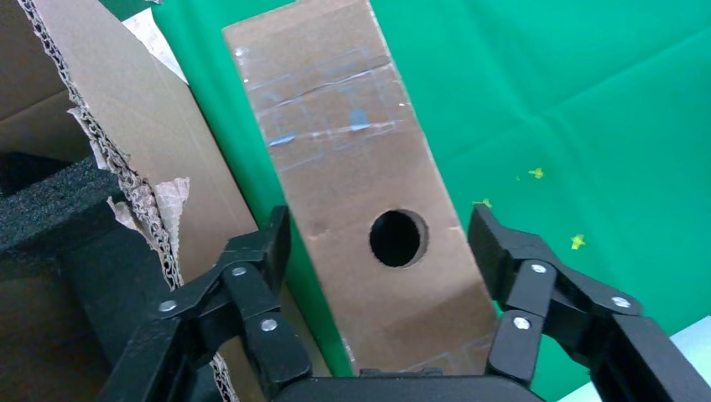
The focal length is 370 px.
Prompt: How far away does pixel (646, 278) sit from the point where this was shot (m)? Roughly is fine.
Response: 0.37

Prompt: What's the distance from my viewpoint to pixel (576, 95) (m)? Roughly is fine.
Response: 0.36

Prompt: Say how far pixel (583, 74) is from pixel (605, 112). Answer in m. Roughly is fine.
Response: 0.04

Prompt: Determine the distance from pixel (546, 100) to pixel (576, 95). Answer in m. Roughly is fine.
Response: 0.03

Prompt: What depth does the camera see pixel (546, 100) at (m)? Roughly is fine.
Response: 0.36

